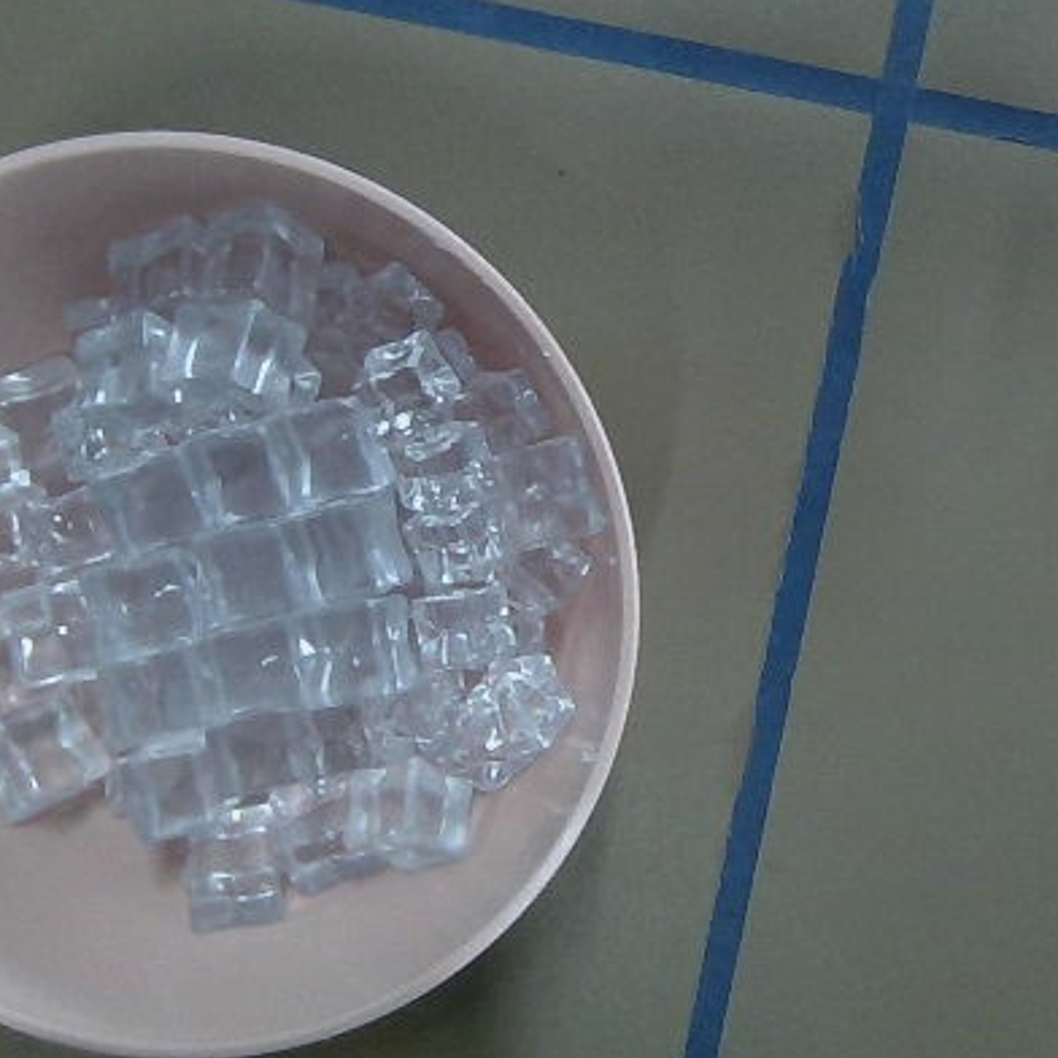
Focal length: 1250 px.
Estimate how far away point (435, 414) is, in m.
0.309
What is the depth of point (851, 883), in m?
0.374
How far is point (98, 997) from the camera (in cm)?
29.3
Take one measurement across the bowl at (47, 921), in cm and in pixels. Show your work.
Actual span ≈ 20.1 cm
Edge pixels: (241, 141), (241, 1053)
Apparent span = 1053 − 141 = 912 px
